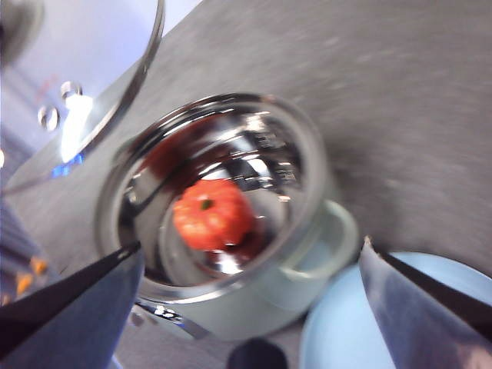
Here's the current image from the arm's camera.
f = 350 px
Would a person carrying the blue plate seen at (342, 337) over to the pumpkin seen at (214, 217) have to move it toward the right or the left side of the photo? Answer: left
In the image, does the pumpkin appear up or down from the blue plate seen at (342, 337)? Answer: up
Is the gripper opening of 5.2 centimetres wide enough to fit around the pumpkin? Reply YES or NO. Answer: NO
